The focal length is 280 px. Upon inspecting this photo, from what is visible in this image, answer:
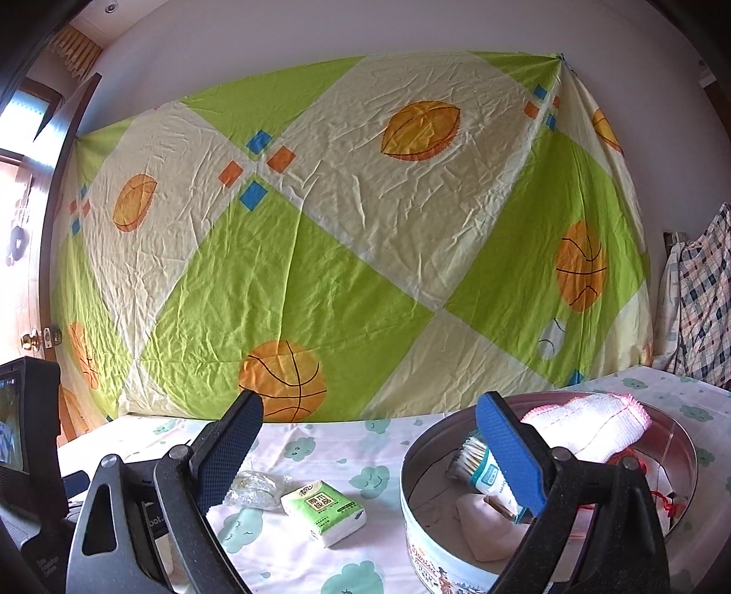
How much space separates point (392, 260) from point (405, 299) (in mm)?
59

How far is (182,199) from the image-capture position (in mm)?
383

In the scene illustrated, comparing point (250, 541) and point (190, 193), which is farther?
point (190, 193)

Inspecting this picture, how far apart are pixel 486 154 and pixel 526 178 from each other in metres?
0.08

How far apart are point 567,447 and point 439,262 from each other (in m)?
0.29

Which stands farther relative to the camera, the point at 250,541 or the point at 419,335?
the point at 419,335

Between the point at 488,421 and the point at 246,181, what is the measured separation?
0.45 meters

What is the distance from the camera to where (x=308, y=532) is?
18.6cm

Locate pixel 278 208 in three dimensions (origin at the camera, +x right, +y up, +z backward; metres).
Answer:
(-0.135, 0.159, -0.384)

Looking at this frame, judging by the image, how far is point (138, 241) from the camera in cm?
38.9

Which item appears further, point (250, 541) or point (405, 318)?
point (405, 318)

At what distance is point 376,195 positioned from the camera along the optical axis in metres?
0.38

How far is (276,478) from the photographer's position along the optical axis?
0.871 feet

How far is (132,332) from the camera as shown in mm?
402

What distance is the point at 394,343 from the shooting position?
41.2 cm

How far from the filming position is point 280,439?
39.1cm

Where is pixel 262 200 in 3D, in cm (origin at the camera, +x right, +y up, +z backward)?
(-16.3, 17.4, -38.3)

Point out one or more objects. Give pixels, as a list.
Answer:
- tin (457, 562)
